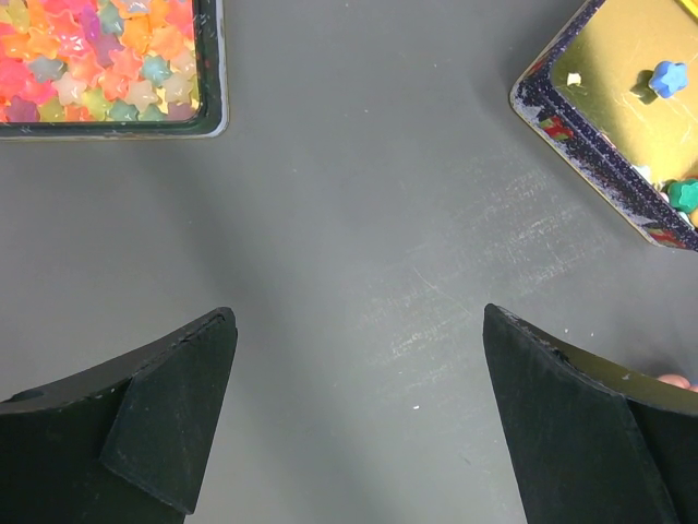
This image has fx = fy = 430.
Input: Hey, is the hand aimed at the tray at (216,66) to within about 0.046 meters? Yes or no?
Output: No
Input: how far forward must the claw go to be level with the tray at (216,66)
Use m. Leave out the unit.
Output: 0.189
